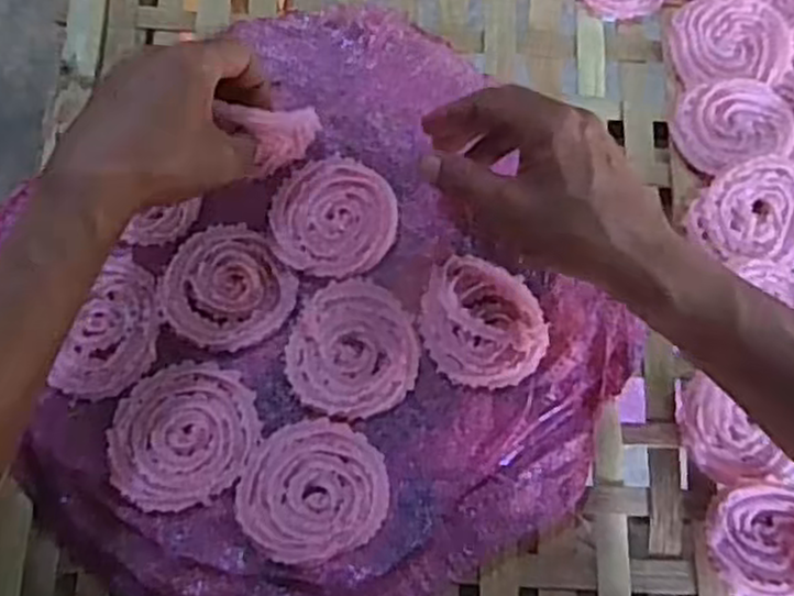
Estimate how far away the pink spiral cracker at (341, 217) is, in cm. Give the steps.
Endpoints: (268, 217), (398, 217)
Real span ~ 8.0 cm
Span in the image = 398 - 268 = 130 px
Focal length ~ 820 px
Depth = focal length * real span / span in the image = 820 * 8.0 / 130 = 50.5 cm
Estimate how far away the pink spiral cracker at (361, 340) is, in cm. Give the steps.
Endpoints: (352, 278), (352, 419)
Real span ~ 8.2 cm
Span in the image = 419 - 278 = 141 px
Depth = focal length * real span / span in the image = 820 * 8.2 / 141 = 47.7 cm
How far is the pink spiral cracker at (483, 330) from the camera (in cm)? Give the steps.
Endpoints: (473, 256), (473, 387)
Real span ~ 7.7 cm
Span in the image = 387 - 256 = 131 px
Depth = focal length * real span / span in the image = 820 * 7.7 / 131 = 48.2 cm
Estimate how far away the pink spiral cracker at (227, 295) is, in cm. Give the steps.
Endpoints: (158, 287), (298, 287)
Real span ~ 8.3 cm
Span in the image = 298 - 158 = 140 px
Depth = focal length * real span / span in the image = 820 * 8.3 / 140 = 48.6 cm
